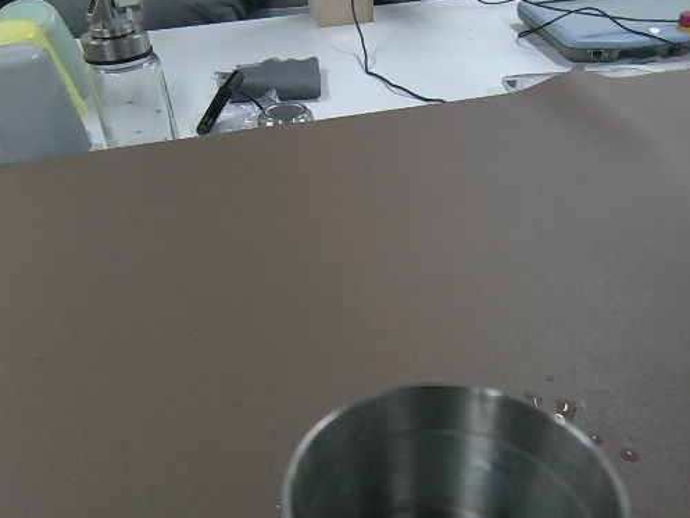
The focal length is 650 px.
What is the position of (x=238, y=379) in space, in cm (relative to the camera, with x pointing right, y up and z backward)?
(-4.8, -5.4, -28.9)

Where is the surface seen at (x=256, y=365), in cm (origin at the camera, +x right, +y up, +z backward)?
(-4.0, -4.9, -29.5)

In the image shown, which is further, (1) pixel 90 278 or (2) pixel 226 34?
(2) pixel 226 34

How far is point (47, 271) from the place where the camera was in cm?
36.5

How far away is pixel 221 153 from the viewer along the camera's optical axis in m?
0.472

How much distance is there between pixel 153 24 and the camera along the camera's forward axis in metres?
1.146

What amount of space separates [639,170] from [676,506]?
0.259m

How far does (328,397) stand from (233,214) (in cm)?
16.6

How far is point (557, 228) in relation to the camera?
37.2cm

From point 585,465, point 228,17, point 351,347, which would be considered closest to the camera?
point 585,465

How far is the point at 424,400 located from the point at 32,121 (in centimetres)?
44.6

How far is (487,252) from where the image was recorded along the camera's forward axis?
0.356m

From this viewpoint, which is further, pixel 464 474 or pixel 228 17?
pixel 228 17

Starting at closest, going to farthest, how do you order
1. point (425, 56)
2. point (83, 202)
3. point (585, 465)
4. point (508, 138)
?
point (585, 465), point (83, 202), point (508, 138), point (425, 56)

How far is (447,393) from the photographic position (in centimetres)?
17.1

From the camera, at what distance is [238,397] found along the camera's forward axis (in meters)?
0.280

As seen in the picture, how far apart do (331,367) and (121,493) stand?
99mm

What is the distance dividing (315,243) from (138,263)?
9.9 centimetres

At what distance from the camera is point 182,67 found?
3.068 ft

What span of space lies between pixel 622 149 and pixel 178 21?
905mm

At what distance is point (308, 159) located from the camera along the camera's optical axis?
0.460 meters

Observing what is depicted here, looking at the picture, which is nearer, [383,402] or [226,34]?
[383,402]

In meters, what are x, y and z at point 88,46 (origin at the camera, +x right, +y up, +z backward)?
(-0.194, 0.161, -0.508)
